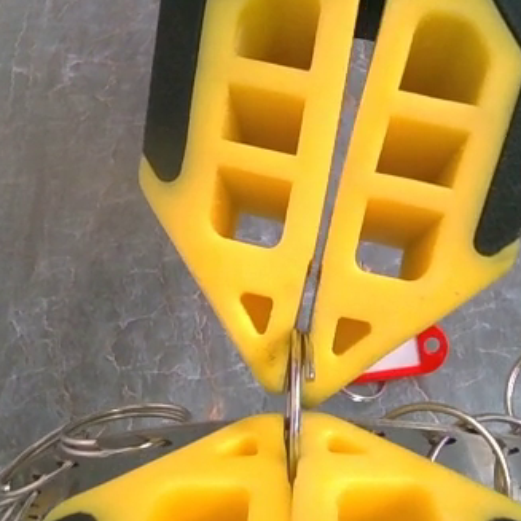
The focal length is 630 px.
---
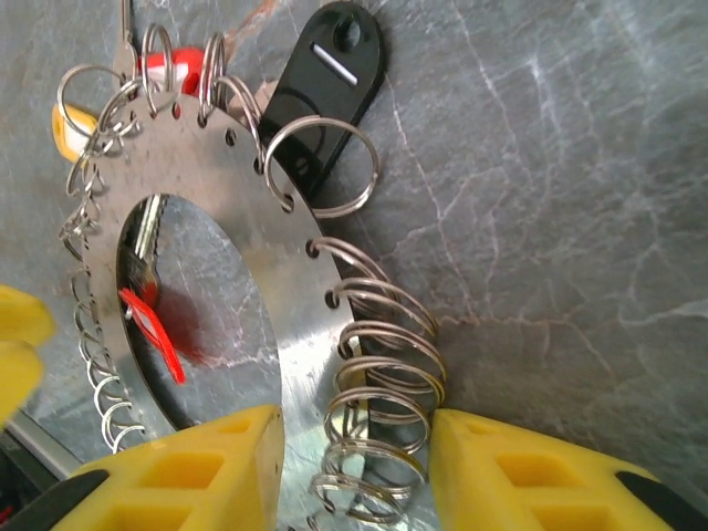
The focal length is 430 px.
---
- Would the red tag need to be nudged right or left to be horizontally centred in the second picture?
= right
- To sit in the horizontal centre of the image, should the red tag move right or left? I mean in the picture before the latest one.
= left
